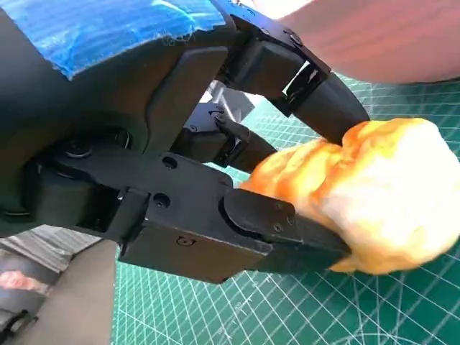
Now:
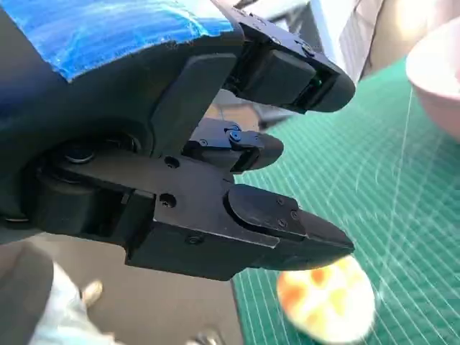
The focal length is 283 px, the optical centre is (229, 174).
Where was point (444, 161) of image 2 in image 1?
[384, 107]
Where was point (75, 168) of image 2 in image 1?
on the gripper
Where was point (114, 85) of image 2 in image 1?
on the gripper
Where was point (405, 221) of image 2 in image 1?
hidden
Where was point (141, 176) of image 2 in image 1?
on the gripper
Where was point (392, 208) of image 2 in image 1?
hidden
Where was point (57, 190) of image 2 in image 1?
on the gripper
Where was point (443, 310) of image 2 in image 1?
out of view
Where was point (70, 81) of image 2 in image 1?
on the gripper
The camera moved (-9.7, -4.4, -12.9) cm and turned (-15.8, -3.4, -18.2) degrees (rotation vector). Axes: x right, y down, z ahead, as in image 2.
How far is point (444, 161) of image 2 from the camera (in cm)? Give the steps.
In image 1: (384, 107)
Lens distortion: small
Without the rotation = (384, 107) rotated by (15.8, 3.4, 18.2) degrees = (449, 78)
Shift in y = 78 - 161 = -83 px
Pixels from centre = 78 - 174 = -96 px
Depth = (focal length * move down - pixels from centre * move ahead) / shift = (283 * (-4.4) - (-96) * (-12.9)) / (-83) = (-1245.2 - 1238.4) / (-83) = -2483.6 / (-83) = 29.9 cm
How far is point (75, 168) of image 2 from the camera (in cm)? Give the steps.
In image 1: it moves with the camera, so can't triangulate
Depth by eye ≈ 5.7 cm
